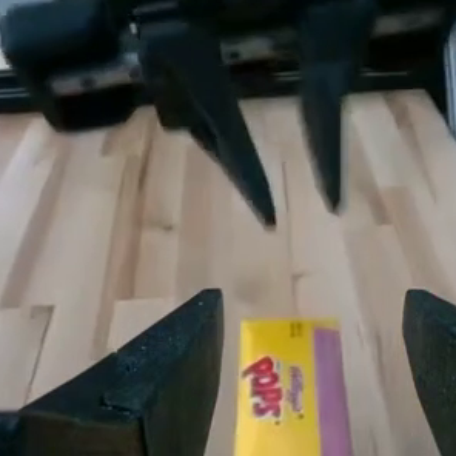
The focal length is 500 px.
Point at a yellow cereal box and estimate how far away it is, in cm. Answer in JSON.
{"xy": [293, 455], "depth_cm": 16.3}
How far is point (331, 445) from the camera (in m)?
0.17
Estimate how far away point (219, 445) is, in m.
0.29
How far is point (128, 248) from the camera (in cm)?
40.5
